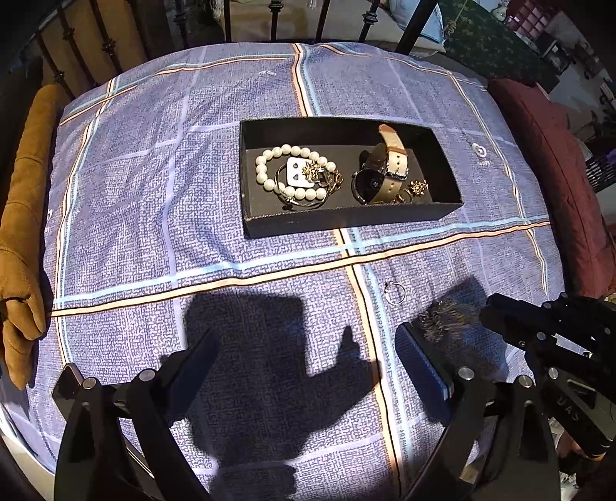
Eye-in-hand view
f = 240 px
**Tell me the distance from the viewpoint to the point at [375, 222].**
20.8 centimeters

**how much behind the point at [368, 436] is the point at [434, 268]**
5.6 centimeters

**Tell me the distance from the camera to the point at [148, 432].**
4.2 centimeters

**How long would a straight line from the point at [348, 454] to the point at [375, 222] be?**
21.0 centimeters

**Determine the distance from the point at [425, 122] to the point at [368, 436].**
37.7 centimeters

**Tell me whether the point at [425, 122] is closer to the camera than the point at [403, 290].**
no

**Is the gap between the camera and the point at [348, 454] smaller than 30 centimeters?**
yes

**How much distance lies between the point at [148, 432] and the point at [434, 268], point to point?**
24.4 centimeters

